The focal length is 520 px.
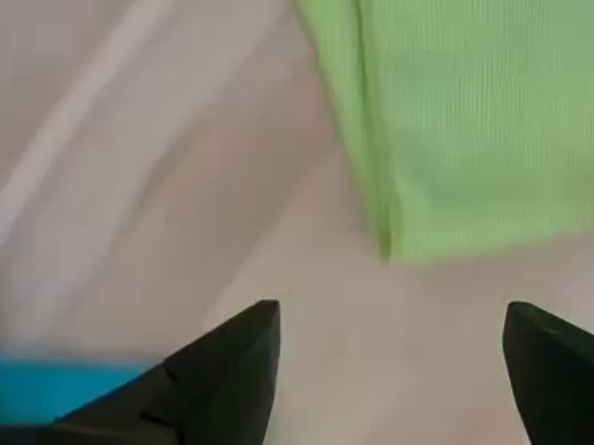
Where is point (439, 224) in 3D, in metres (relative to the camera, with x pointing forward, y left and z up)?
(0.228, -0.064, -0.001)

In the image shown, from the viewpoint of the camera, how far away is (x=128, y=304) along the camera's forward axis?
0.226 metres

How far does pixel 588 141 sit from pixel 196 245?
182 mm

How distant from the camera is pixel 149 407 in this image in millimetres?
65

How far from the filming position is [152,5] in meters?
0.208

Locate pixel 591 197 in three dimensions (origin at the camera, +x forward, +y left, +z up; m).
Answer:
(0.231, -0.139, 0.012)

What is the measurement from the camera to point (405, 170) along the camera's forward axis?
0.223 meters

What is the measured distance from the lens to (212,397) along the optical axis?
6.8 cm

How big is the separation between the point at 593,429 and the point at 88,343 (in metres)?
0.206

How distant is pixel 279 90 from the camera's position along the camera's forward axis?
0.216 metres

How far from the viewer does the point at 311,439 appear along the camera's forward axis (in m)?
0.241

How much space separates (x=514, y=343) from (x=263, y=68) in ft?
0.515

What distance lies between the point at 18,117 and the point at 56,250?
0.176 ft

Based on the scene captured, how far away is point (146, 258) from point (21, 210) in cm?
5.1

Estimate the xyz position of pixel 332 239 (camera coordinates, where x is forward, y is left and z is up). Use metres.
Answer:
(0.227, -0.016, -0.007)

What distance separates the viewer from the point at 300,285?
22.9 centimetres

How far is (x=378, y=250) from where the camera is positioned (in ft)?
0.752

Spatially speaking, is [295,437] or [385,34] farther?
[295,437]

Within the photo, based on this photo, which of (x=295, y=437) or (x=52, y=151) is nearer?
(x=52, y=151)

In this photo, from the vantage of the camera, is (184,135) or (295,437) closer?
(184,135)

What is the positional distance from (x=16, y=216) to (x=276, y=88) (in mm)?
116
